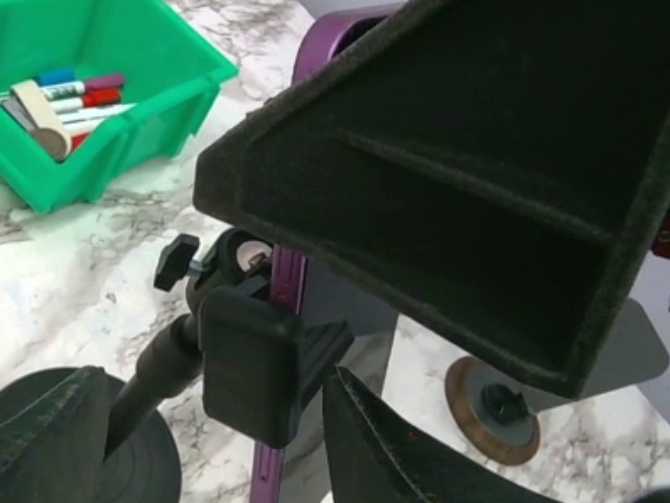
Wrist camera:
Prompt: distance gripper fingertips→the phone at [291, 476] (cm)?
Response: 4.3

